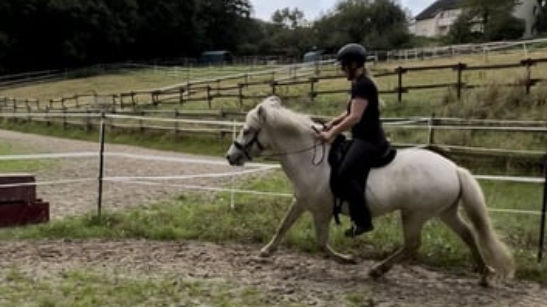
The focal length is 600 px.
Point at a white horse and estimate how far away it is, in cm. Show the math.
Pixel: (385, 189)
Edge pixels: (236, 140), (512, 258)
Span in pixels = sqrt((512 - 236)^2 + (258 - 140)^2) = 300 px
Real span ≈ 225.0 cm
Distance from the camera = focal length * real span / span in pixels = 600 * 225.0 / 300 = 450.0 cm
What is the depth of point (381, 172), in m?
4.460
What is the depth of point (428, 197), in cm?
441.3
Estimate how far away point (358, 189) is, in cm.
443.2
